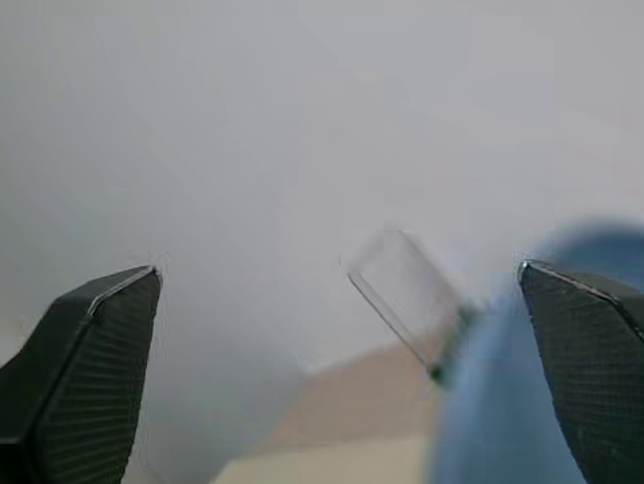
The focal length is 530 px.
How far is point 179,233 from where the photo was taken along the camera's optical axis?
2.888 feet

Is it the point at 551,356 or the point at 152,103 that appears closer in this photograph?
the point at 551,356

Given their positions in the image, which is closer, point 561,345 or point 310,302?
point 561,345

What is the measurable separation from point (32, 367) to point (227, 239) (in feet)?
2.53

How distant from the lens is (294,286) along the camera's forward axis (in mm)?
800

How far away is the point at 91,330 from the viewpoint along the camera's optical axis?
0.07 m

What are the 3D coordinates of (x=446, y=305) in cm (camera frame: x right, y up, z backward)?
(14.8, -7.6, -63.7)

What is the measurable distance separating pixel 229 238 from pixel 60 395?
2.534ft

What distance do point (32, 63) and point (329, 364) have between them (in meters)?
0.71

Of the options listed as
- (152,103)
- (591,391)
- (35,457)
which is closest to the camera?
(35,457)

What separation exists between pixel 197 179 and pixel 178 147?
5.5 cm

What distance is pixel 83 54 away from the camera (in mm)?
789

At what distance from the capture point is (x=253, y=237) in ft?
2.60

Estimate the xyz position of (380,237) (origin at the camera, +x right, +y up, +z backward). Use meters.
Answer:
(0.066, 0.005, -0.614)

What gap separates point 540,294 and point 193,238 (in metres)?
0.81

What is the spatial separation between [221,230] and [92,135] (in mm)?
288

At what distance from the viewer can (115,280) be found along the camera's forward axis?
0.282 ft

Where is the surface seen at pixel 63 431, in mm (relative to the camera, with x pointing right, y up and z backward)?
(-31, -23, -60)

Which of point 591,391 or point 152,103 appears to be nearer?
point 591,391

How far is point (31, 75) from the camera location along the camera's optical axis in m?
0.88

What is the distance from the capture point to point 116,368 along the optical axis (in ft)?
0.25

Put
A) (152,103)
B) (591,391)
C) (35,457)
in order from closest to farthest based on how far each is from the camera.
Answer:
1. (35,457)
2. (591,391)
3. (152,103)

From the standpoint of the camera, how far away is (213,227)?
831 mm
